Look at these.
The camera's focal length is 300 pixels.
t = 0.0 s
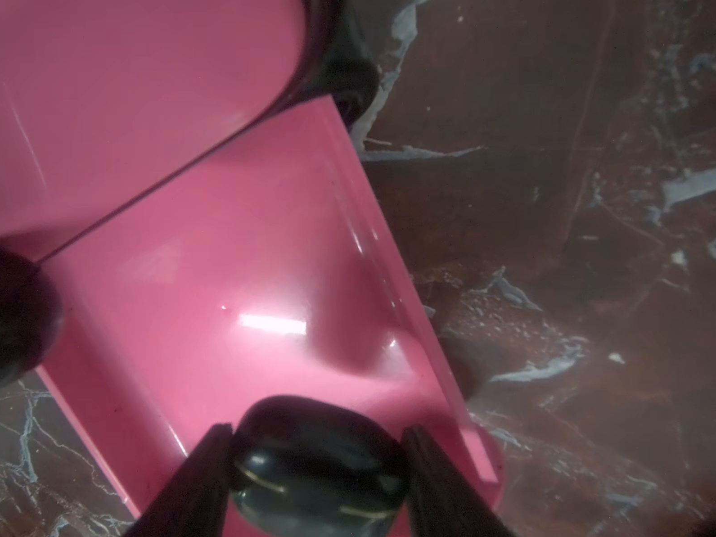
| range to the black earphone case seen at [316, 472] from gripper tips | 0.014 m |
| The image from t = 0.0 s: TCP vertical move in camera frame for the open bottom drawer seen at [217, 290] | up |
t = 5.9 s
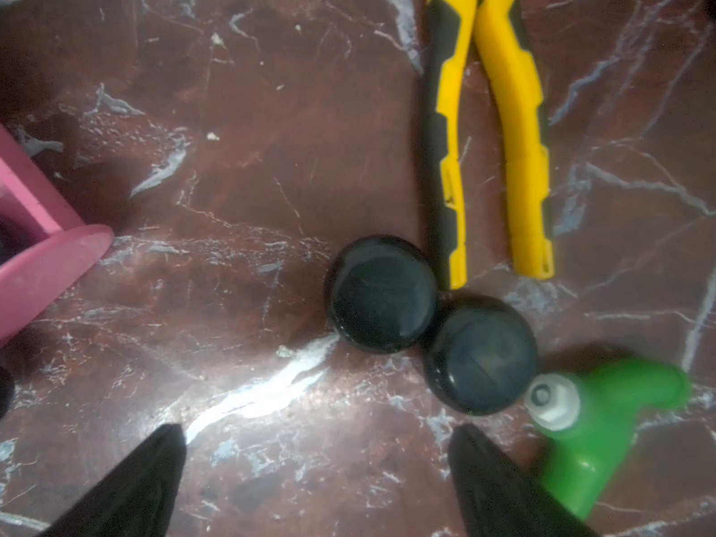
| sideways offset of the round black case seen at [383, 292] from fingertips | right by 0.028 m |
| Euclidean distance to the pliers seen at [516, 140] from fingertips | 0.135 m |
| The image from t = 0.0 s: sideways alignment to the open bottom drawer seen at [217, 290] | left by 0.048 m |
